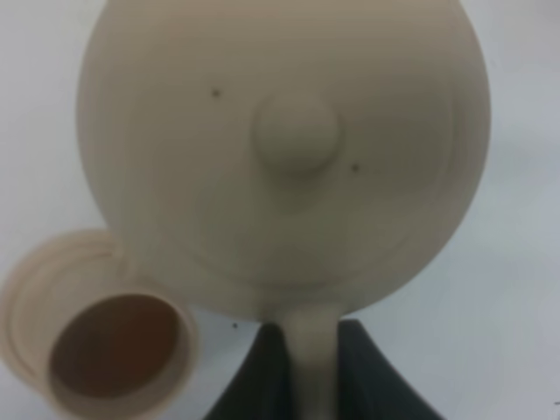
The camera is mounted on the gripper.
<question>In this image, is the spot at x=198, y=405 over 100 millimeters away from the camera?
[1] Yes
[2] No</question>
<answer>1</answer>
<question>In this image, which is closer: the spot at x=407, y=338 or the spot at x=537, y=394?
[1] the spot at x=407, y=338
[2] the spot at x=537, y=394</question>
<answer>1</answer>
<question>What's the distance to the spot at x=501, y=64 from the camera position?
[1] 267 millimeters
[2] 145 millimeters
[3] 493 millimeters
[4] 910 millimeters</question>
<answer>1</answer>
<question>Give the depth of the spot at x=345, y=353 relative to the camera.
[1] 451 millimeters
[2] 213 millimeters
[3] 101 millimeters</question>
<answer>3</answer>
